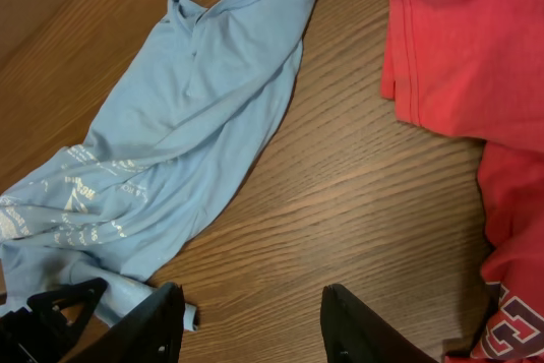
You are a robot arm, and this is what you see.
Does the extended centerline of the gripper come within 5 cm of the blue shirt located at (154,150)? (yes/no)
no
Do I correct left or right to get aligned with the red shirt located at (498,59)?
right
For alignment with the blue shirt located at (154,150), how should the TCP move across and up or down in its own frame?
left 11.1 cm / down 5.3 cm
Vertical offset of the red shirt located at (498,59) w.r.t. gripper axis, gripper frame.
up 5.2 cm
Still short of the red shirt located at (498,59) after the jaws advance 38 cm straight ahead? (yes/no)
no
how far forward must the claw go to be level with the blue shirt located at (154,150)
about 27.8 cm
